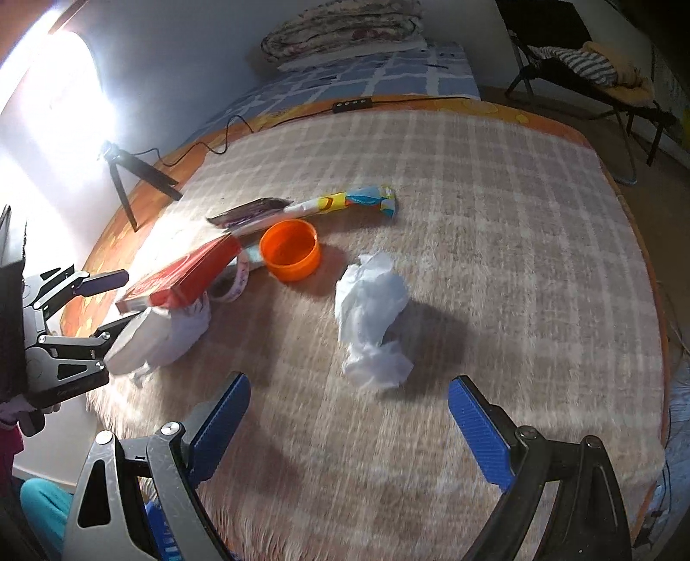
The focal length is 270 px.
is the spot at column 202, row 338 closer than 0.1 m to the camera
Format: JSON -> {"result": false}
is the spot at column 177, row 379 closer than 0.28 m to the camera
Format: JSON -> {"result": true}
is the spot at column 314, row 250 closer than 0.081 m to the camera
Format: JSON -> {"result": false}
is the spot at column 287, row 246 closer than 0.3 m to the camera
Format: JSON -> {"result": true}
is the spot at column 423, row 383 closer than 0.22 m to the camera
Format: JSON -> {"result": true}
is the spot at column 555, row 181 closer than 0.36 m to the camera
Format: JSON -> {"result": true}
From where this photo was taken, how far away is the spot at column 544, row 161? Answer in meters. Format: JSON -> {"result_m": 0.217}
